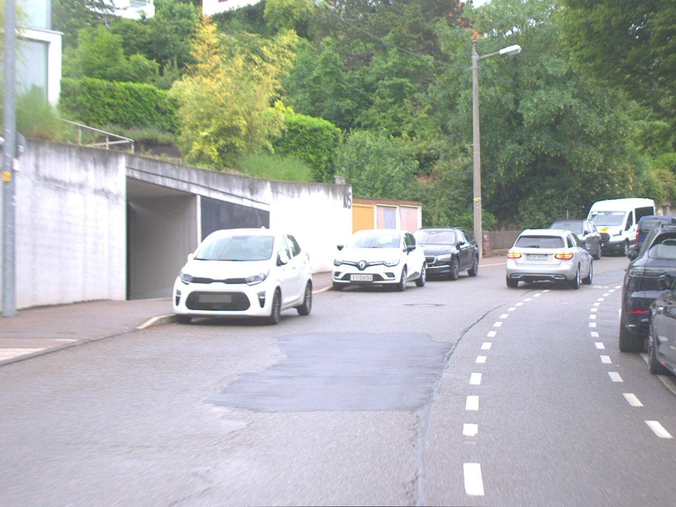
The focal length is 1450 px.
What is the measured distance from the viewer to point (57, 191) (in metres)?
24.3

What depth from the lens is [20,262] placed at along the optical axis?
22016 millimetres

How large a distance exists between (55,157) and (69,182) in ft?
2.50

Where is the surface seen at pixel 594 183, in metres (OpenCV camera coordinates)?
(12.70, -3.43, 71.45)

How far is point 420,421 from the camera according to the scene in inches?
466

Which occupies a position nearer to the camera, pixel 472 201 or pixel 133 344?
pixel 133 344

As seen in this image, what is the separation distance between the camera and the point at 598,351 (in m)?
19.0

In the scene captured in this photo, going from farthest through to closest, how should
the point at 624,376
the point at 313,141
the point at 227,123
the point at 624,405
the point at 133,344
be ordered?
the point at 313,141 > the point at 227,123 > the point at 133,344 > the point at 624,376 > the point at 624,405

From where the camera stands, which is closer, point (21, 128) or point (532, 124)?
point (21, 128)

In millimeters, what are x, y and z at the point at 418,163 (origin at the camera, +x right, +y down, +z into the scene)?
(3712, -4091, 66440)

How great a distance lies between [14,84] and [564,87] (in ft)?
159

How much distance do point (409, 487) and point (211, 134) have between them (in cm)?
3335

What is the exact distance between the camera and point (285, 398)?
13.2 metres

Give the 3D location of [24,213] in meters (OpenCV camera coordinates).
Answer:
(-4.75, -0.60, 22.01)

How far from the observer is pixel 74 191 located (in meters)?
25.1

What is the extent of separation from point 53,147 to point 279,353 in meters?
7.99

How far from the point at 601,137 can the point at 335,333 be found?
51314mm

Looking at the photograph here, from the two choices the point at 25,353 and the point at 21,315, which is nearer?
the point at 25,353

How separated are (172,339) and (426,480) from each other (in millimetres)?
11339

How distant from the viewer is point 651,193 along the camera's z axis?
73584 mm

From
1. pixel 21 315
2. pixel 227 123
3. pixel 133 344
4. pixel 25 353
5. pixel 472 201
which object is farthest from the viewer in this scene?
pixel 472 201

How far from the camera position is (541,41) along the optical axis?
72157mm

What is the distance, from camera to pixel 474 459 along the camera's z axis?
9.87 m
